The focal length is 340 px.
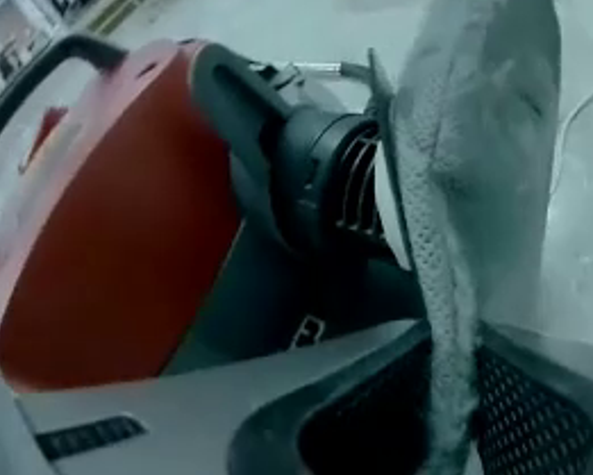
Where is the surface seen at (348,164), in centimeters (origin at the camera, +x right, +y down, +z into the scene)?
(1.8, -2.5, 12.1)

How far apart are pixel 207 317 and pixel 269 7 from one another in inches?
58.82

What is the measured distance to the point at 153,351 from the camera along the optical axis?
0.145 m

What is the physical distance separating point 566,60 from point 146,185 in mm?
696

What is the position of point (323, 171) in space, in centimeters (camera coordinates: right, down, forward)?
(0.9, -2.3, 12.3)

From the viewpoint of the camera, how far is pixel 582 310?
0.328 metres

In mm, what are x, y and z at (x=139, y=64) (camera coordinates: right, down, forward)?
(-75, -71, 150)

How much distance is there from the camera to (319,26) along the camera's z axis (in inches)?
38.70

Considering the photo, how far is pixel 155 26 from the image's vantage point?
2262 mm

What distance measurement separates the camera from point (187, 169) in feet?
0.452

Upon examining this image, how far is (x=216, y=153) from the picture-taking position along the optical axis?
0.466 feet

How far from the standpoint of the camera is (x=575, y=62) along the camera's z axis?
1.406 feet

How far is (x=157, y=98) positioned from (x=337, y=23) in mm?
1008

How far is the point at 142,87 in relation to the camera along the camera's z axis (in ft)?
0.417

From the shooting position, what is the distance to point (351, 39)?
33.45 inches
